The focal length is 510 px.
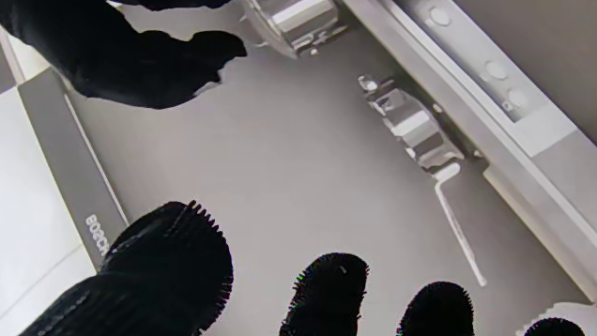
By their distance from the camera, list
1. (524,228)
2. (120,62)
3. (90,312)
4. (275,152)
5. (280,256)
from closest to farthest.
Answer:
(90,312)
(120,62)
(524,228)
(280,256)
(275,152)

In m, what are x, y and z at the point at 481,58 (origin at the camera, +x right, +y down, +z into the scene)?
(0.198, -0.118, 0.549)

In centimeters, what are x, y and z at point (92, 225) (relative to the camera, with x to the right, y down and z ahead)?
(-21.7, 6.4, 57.9)

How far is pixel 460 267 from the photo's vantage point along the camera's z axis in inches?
17.70

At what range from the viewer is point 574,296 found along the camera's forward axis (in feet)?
1.355

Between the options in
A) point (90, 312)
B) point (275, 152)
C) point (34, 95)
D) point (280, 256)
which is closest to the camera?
point (90, 312)

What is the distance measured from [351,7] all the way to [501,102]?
220mm

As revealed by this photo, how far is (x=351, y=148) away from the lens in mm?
539

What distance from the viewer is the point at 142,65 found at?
0.783ft

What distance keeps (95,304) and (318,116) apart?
50.7 cm

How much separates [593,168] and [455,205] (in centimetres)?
13.6

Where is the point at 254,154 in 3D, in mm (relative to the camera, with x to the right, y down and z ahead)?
(-44, -13, 567)

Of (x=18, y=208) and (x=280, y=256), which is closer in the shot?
(x=280, y=256)

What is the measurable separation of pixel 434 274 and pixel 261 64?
1.054 feet

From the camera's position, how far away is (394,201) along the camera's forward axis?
1.632ft

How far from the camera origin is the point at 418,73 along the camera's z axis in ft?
1.834

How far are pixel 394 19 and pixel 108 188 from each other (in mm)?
373

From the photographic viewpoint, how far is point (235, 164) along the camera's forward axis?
567mm

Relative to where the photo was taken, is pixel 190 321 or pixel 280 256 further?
pixel 280 256

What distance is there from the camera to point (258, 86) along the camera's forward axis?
60.9 centimetres

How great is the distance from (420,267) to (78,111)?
45.3cm

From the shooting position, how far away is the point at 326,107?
0.572 m

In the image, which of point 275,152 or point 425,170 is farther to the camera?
point 275,152
